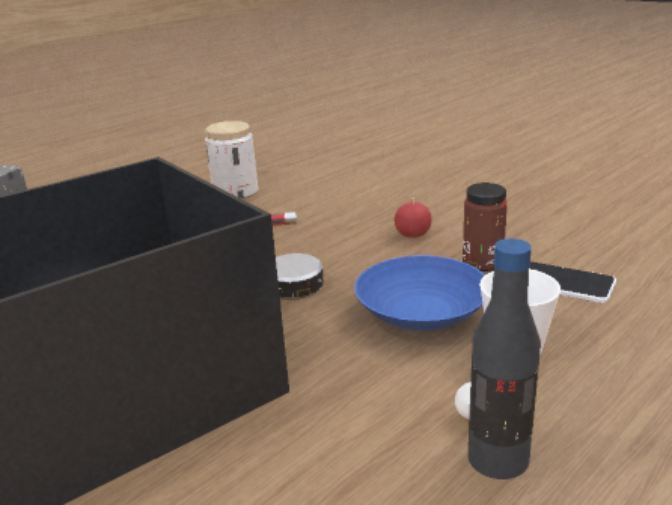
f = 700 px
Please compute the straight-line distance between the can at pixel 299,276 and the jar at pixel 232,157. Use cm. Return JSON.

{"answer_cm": 41.5}

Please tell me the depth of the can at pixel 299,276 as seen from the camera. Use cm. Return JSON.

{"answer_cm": 97.7}

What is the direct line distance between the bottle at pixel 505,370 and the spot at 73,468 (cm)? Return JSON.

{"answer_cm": 40.8}

